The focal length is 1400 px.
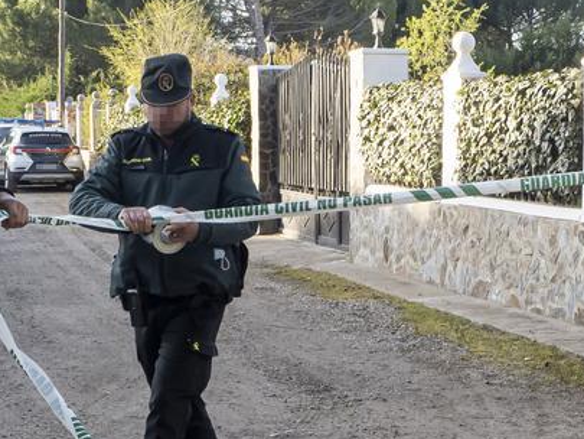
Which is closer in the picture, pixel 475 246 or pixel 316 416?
pixel 316 416

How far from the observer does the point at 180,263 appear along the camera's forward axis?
16.8ft

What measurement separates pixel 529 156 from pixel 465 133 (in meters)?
1.72

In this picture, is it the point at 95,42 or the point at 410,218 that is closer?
the point at 410,218

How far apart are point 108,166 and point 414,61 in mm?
18038

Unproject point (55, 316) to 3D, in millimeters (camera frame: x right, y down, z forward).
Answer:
(-1940, 818, 11977)

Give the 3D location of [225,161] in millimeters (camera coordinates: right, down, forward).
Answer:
(-244, -218, 5397)

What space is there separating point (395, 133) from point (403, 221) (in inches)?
61.5

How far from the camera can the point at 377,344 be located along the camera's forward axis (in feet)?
34.2

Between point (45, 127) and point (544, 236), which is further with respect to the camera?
point (45, 127)

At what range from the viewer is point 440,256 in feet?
46.1

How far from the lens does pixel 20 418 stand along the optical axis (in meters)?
7.78

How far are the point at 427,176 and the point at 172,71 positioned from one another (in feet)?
33.4

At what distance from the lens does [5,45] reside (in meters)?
64.8

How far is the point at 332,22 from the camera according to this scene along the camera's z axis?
58.2m

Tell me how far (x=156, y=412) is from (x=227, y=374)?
12.9 ft

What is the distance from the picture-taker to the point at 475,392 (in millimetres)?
8449

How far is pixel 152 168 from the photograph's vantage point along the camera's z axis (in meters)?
5.40

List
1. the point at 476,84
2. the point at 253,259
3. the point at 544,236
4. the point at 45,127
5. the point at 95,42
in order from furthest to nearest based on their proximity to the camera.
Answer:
the point at 95,42
the point at 45,127
the point at 253,259
the point at 476,84
the point at 544,236

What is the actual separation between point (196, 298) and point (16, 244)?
45.6 feet

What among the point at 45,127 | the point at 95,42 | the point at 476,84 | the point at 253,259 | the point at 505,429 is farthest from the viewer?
the point at 95,42

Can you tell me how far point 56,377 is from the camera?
914 centimetres

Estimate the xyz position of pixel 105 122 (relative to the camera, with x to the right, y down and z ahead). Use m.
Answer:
(-5.34, -2.81, 42.32)
